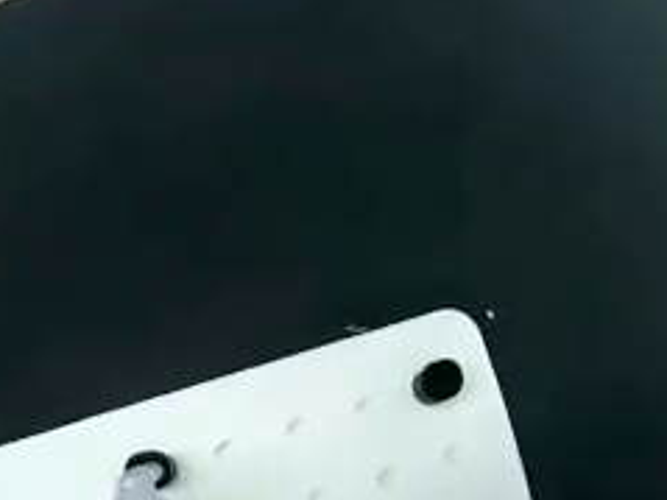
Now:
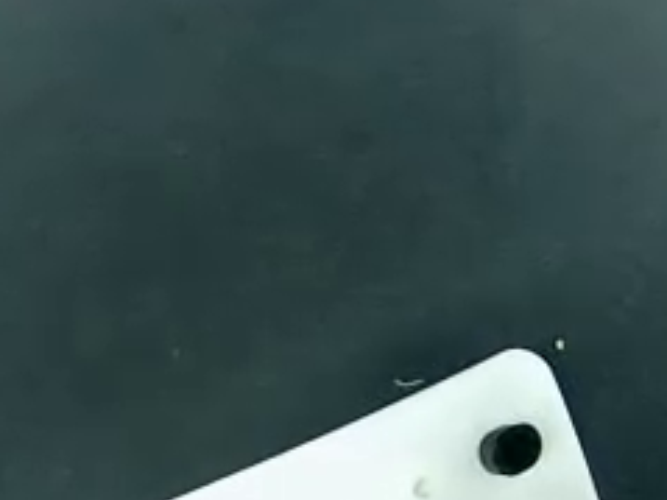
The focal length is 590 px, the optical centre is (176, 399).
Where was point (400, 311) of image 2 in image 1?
[357, 270]
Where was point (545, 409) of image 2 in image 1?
[471, 358]
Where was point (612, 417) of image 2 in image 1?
[534, 377]
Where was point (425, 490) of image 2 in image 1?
[365, 408]
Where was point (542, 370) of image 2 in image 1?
[472, 328]
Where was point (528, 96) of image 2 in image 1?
[488, 117]
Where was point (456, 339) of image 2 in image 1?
[403, 297]
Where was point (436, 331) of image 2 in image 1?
[385, 289]
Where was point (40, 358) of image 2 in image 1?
[59, 279]
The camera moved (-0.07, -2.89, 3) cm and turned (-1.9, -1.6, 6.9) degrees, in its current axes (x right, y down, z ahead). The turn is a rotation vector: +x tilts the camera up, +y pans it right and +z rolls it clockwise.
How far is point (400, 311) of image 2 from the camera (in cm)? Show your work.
In image 1: (357, 270)
Lens distortion: too large to triangulate
Depth ≈ 13.3 cm
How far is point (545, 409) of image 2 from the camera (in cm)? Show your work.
In image 1: (471, 358)
Lens distortion: too large to triangulate
Depth ≈ 11.7 cm
